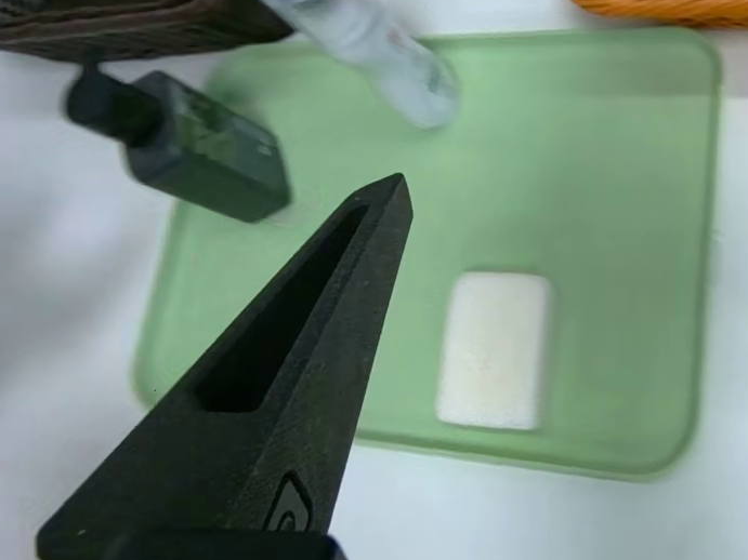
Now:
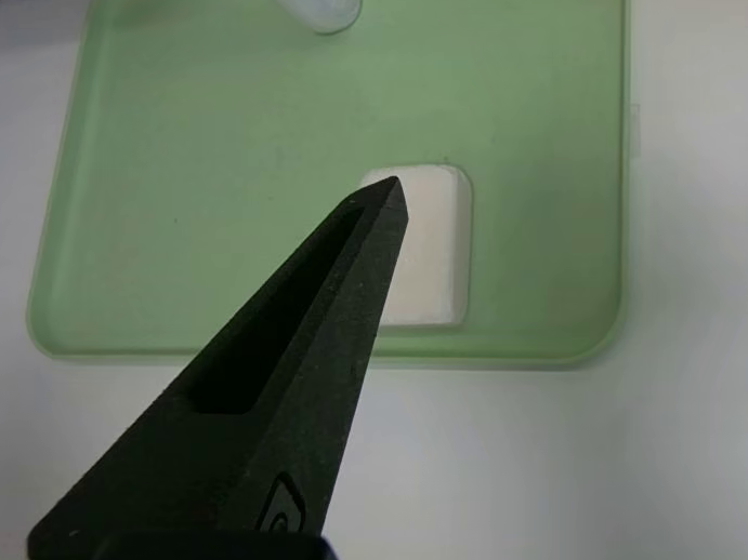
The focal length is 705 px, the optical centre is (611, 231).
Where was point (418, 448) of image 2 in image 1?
[489, 542]
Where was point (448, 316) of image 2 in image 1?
[529, 422]
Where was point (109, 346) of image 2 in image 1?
hidden
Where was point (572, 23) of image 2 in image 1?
[661, 144]
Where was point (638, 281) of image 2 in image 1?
[710, 405]
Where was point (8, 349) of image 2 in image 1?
[109, 398]
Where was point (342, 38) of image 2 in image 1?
[441, 134]
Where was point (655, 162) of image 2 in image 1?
[733, 290]
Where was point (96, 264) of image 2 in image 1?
[196, 326]
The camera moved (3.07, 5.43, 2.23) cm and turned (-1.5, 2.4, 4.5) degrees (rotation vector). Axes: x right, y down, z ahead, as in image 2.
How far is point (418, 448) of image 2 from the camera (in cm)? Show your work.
In image 1: (489, 542)
Lens distortion: small
Corrected for the turn = (489, 542) rotated by (1.5, -2.4, -4.5) degrees = (484, 532)
Parallax in y = 532 − 448 = 84 px
Pixels from centre = 532 − 231 = 301 px
Depth = (focal length × move down − pixels from centre × move ahead) ÷ parallax = (705 × 5.43 − 301 × 2.23) ÷ 84 = (3828.15 − 671.23) ÷ 84 = 3156.92 ÷ 84 = 37.6 cm
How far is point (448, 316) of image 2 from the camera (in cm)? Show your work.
In image 1: (529, 422)
Lens distortion: small
Corrected for the turn = (529, 422) rotated by (1.5, -2.4, -4.5) degrees = (514, 410)
Parallax in y = 410 − 316 = 94 px
Pixels from centre = 410 − 231 = 179 px
Depth = (focal length × move down − pixels from centre × move ahead) ÷ parallax = (705 × 5.43 − 179 × 2.23) ÷ 94 = (3828.15 − 399.17) ÷ 94 = 3428.98 ÷ 94 = 36.5 cm
